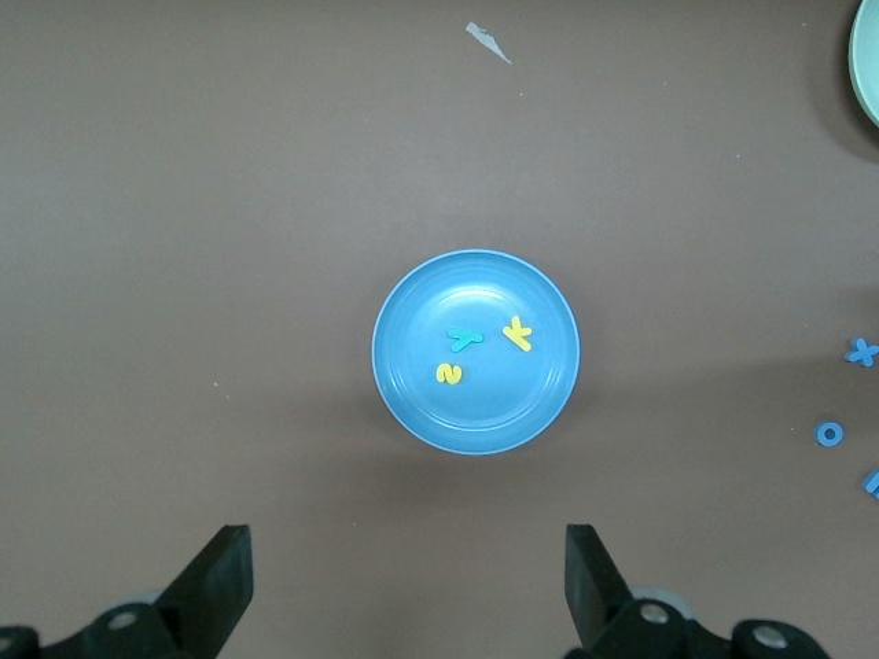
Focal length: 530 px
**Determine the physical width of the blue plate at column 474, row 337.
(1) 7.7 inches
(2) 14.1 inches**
1

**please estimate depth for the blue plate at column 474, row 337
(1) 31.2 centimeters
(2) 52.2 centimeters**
2

